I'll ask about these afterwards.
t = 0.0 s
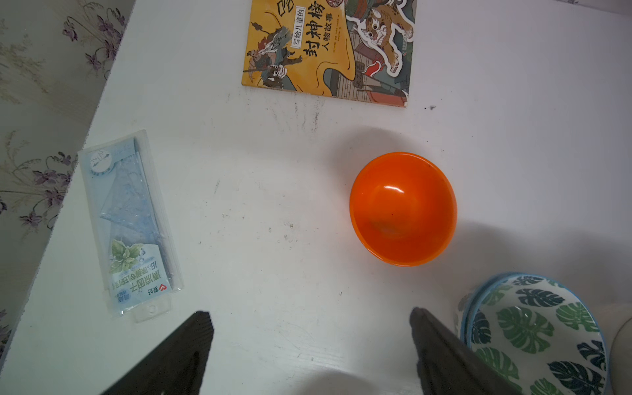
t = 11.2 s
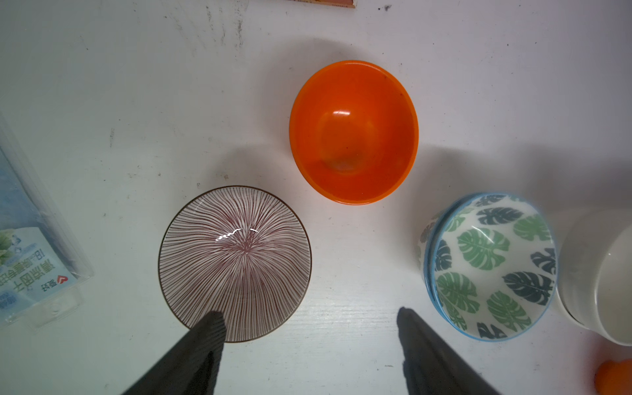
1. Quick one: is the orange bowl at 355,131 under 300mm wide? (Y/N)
Y
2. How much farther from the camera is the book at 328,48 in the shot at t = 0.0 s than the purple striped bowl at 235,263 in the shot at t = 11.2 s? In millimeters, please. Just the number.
94
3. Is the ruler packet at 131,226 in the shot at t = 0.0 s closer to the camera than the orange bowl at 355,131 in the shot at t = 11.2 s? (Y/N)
N
